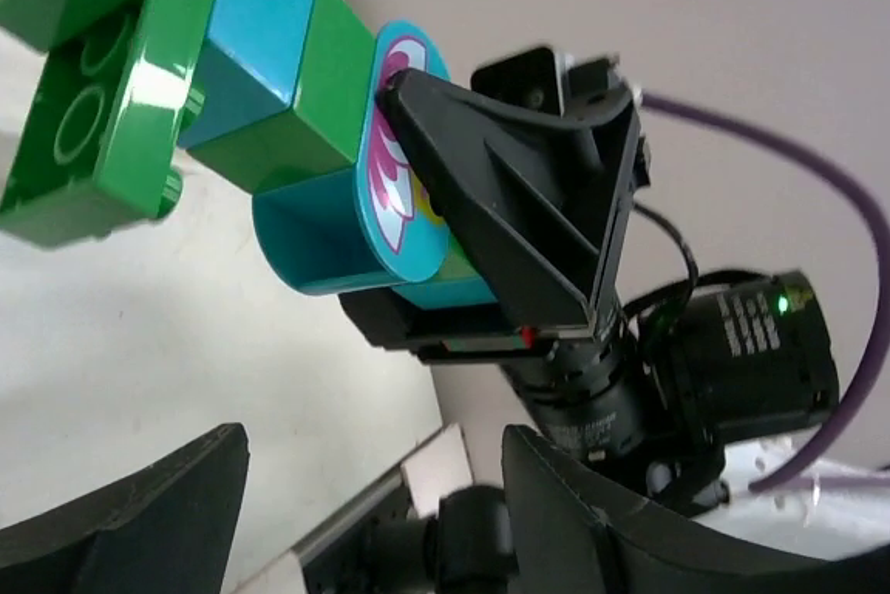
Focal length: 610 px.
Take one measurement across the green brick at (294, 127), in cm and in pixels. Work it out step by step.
Actual size ≈ 4.2 cm
Endpoints: (246, 189), (368, 34)
Size in pixels = sqrt((368 - 246)^2 + (189 - 34)^2) = 197 px
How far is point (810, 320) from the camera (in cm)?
21.5
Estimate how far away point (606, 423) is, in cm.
26.1
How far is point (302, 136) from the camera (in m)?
0.116
